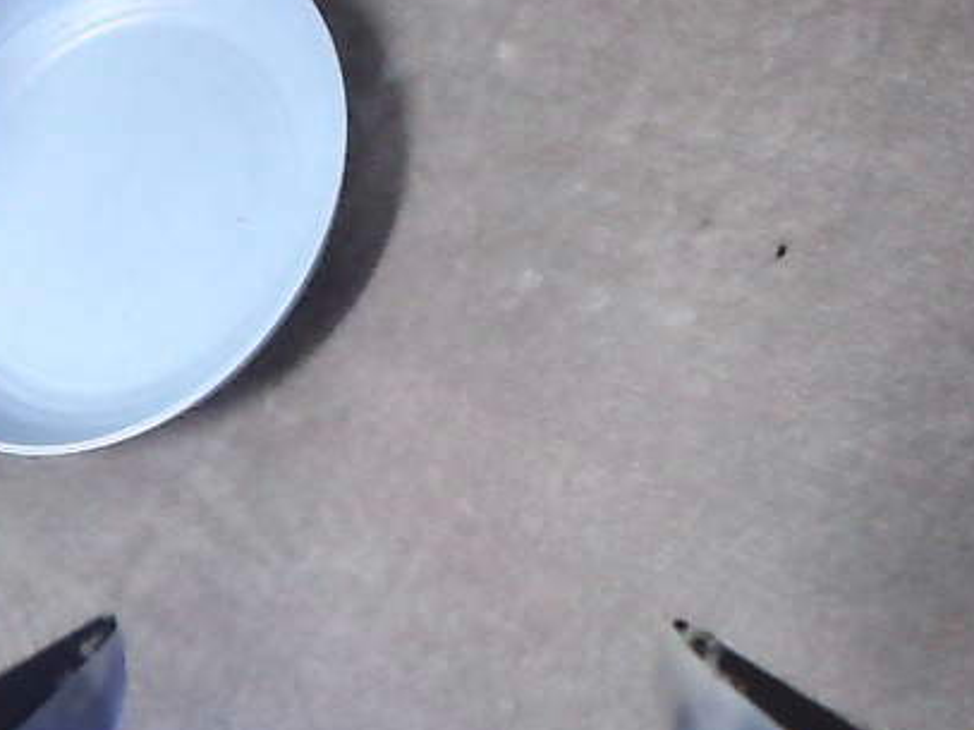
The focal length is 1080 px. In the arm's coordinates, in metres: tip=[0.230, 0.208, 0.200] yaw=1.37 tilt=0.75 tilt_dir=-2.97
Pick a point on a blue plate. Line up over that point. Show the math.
Blue plate: at (104, 178)
Where the gripper would land: (614, 726)
Gap right in the picture ≈ -0.178 m
Gap up in the picture ≈ 0.197 m
Picture right, in the arm's axes = (cos(yaw), sin(yaw)) = (cos(1.37), sin(1.37)) = (0.199, 0.980)
Picture up, in the arm's axes = (-sin(yaw), cos(yaw)) = (-0.980, 0.199)
Move = gap right * picture right + gap up * picture up = -0.178 * (0.199, 0.980) + 0.197 * (-0.980, 0.199) = (-0.228, -0.135) m
New position = tip + move = (0.230, 0.208) + (-0.228, -0.135) = (0.002, 0.073) m
Distance to move = sqrt((-0.228)^2 + (-0.135)^2) = 0.265 m
Already lined up (within 0.02 m)? 0.265 >= 0.02, so no
